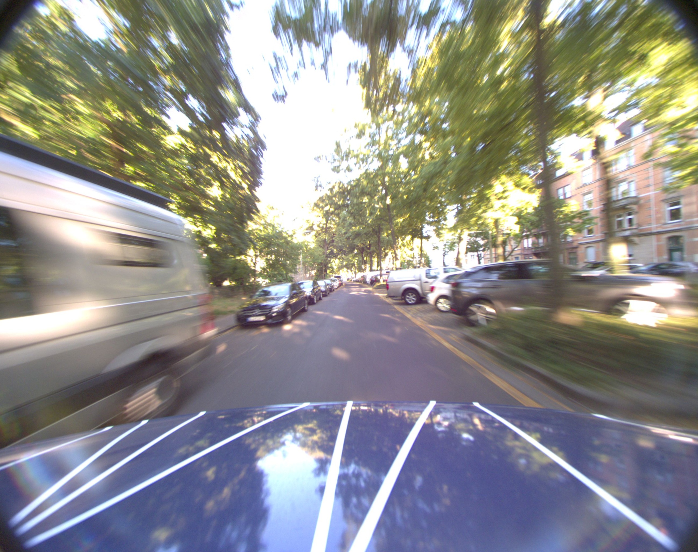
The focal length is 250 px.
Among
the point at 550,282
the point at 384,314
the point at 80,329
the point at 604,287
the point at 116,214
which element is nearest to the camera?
the point at 80,329

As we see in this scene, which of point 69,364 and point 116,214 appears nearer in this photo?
point 69,364

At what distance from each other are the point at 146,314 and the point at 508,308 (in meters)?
6.70

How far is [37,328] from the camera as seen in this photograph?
1.77 m

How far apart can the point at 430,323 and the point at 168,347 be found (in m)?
7.03

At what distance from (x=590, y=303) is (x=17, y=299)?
803cm

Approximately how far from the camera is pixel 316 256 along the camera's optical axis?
32.6 metres

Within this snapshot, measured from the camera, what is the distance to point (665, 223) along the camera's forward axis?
2708 centimetres

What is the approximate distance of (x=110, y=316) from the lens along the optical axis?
234 cm

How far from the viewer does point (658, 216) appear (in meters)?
27.6

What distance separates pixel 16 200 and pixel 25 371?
128cm

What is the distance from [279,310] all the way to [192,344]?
4879 mm

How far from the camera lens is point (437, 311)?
984 centimetres

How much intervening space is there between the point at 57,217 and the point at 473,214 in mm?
9432

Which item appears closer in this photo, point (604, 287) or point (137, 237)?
point (137, 237)

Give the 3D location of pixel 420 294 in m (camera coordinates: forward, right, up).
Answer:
(11.66, 3.32, -0.76)

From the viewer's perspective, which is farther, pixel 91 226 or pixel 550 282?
pixel 550 282

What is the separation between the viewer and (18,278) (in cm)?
176

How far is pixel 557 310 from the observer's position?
3.68 meters

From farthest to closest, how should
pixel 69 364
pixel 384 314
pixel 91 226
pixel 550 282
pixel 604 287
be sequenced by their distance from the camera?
pixel 384 314, pixel 604 287, pixel 550 282, pixel 91 226, pixel 69 364

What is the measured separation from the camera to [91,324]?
85.0 inches

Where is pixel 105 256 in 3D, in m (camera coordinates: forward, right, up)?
(2.40, -2.40, 0.22)

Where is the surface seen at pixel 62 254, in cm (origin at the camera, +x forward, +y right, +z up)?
(203, -239, 20)
